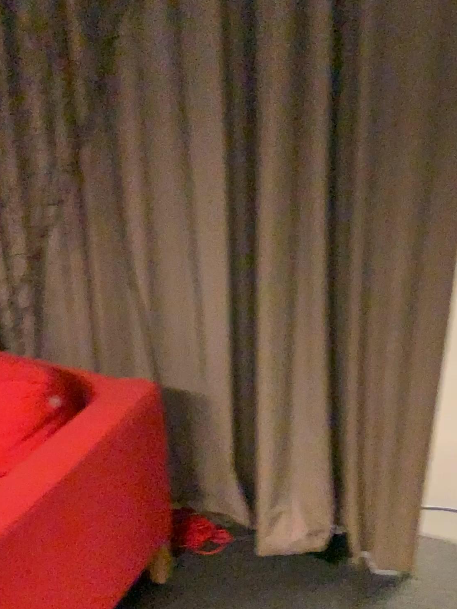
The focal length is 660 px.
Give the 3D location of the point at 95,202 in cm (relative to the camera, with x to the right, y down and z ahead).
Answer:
(-36, -27, 177)

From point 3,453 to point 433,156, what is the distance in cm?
117

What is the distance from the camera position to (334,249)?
5.47ft

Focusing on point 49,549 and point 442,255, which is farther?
point 442,255

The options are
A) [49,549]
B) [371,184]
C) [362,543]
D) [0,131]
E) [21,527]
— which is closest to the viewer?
[21,527]

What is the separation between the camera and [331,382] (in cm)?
185

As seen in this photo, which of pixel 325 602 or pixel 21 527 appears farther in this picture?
pixel 325 602

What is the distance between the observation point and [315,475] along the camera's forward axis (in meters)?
1.92

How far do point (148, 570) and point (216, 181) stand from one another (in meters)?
1.13

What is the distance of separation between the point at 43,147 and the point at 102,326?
1.71 ft

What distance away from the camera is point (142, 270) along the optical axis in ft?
6.04

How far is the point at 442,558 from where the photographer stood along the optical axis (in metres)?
1.95

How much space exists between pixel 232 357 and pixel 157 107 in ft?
2.35

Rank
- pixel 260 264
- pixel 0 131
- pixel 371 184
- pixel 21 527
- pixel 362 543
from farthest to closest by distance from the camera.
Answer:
pixel 362 543
pixel 0 131
pixel 260 264
pixel 371 184
pixel 21 527

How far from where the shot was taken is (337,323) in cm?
175

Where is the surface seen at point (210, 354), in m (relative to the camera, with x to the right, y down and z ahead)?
(-0.05, 0.14, 1.82)

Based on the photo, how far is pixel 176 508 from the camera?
2102 mm

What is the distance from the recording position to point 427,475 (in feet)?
7.56

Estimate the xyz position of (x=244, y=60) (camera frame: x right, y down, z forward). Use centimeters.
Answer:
(4, -59, 160)

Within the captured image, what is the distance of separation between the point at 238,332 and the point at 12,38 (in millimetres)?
971

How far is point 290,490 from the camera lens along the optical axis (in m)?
1.91

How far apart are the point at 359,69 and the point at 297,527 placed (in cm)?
128

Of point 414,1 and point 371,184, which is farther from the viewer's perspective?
point 371,184
